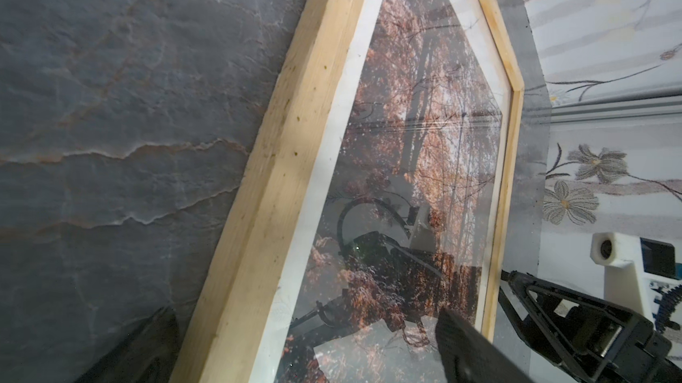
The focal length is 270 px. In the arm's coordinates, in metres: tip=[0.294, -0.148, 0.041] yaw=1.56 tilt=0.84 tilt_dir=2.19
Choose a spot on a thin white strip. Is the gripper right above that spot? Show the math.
Thin white strip: pixel (276, 331)
Going straight down, the gripper lands at: (272, 303)
Gap right in the image ~ 0.006 m
Gap up in the image ~ -0.016 m
Image right, in the arm's axes = (cos(yaw), sin(yaw)) = (cos(1.56), sin(1.56)) = (0.011, 1.000)
Image up, in the arm's axes = (-sin(yaw), cos(yaw)) = (-1.000, 0.011)
Move = gap right * image right + gap up * image up = 0.006 * (0.011, 1.000) + (-0.016) * (-1.000, 0.011) = (0.016, 0.006) m
Goal = tip + move = (0.294, -0.148) + (0.016, 0.006) = (0.310, -0.142) m
Distance to move = sqrt(0.016**2 + 0.006**2) = 0.017 m
Lined up (within 0.02 m)? 0.017 < 0.02, so yes
